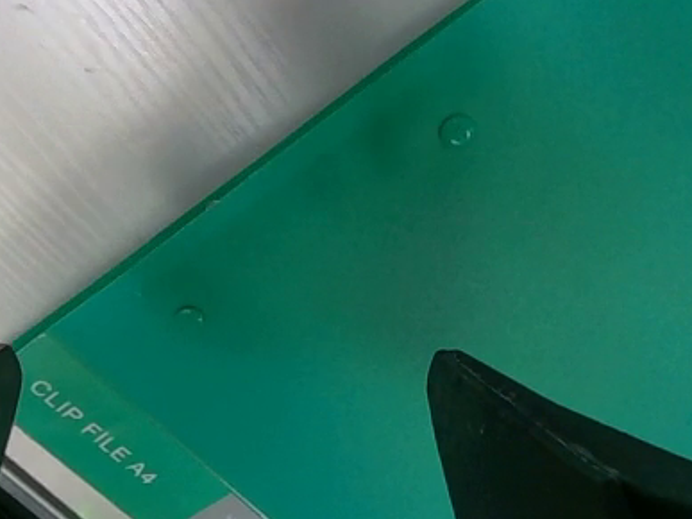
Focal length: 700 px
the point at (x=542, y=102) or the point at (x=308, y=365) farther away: The point at (x=308, y=365).
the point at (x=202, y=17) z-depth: 7.2 in.
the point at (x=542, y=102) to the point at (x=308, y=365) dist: 3.7 in.
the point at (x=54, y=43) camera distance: 7.3 in.
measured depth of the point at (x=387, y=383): 8.3 in.
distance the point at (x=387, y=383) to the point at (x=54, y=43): 5.3 in.
